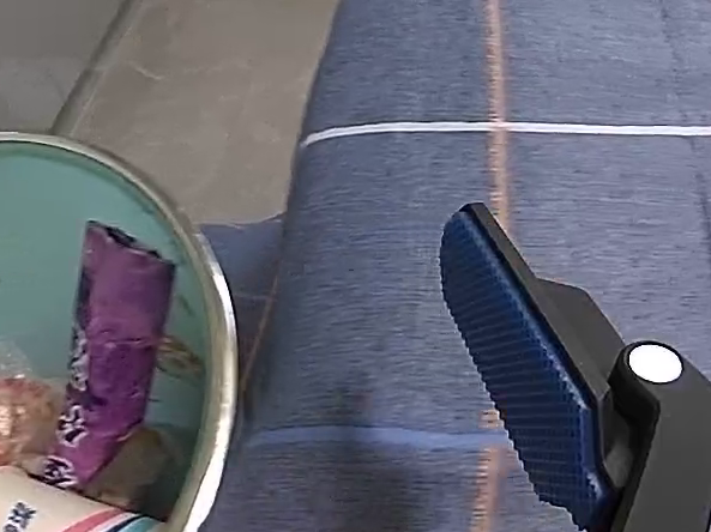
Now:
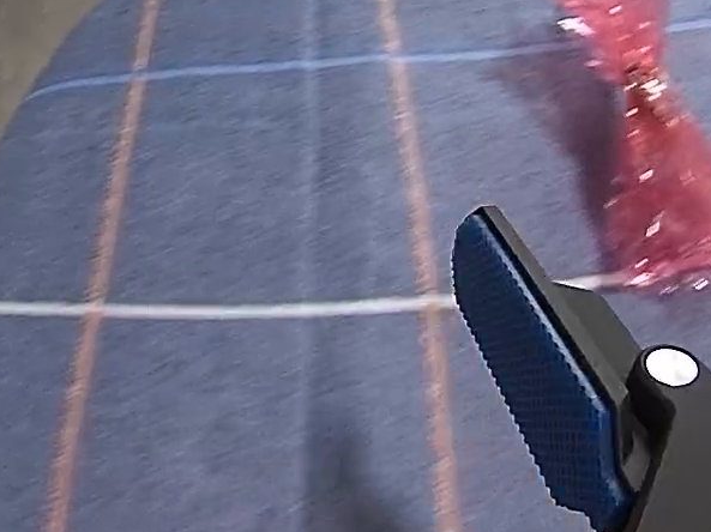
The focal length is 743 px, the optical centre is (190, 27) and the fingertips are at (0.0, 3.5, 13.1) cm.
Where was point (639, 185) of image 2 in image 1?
out of view
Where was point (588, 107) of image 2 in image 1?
out of view
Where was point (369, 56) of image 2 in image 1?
out of view
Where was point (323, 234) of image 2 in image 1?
[682, 73]
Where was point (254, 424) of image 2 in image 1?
[664, 222]
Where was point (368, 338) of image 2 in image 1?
out of view
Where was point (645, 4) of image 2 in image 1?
out of view
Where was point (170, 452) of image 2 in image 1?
[596, 247]
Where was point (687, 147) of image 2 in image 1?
out of view
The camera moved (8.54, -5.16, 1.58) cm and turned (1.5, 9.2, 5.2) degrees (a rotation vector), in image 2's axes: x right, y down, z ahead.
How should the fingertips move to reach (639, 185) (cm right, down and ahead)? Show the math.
Match in image 1: out of view, so can't triangulate
Depth by eye ≈ 16.8 cm
Right of the camera ≈ 11.9 cm
Down from the camera ≈ 4.2 cm
Offset = (right, down, depth) − fingertips = (11.9, 4.2, 16.8) − (0.0, 3.5, 13.1) = (11.9, 0.7, 3.7) cm
Between the fingers? no
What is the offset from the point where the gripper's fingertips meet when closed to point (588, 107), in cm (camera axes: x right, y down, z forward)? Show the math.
Match in image 1: out of view, so can't triangulate
Depth by eye ≈ 21.4 cm
Right of the camera ≈ 12.8 cm
Down from the camera ≈ 2.6 cm
Offset = (right, down, depth) − fingertips = (12.8, 2.6, 21.4) − (0.0, 3.5, 13.1) = (12.8, -0.9, 8.3) cm
Between the fingers? no
